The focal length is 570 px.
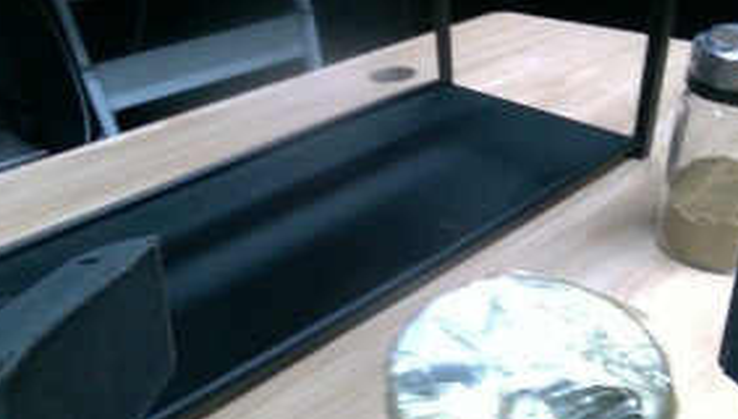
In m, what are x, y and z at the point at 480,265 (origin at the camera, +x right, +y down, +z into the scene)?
(0.051, 0.026, 0.258)

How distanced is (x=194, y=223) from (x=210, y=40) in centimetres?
131.3

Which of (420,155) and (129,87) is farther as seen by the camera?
(129,87)

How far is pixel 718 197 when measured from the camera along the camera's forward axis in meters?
0.217

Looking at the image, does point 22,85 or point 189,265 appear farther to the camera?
point 22,85

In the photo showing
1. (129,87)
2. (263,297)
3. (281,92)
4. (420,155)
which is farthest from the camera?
(129,87)

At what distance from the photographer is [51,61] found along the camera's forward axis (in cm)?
148.6

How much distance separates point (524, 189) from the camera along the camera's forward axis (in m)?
0.294

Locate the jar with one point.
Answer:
(527,415)

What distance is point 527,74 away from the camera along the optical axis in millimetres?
452

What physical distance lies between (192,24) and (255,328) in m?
1.460

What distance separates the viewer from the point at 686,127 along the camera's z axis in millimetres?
220

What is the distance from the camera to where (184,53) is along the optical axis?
148.8 centimetres

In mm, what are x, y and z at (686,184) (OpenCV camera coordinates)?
(129, -10, 226)

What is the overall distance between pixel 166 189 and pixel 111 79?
128.4 cm

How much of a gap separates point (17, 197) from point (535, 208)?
0.318 m

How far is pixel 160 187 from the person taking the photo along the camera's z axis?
0.335 metres

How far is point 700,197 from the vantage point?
0.222 m
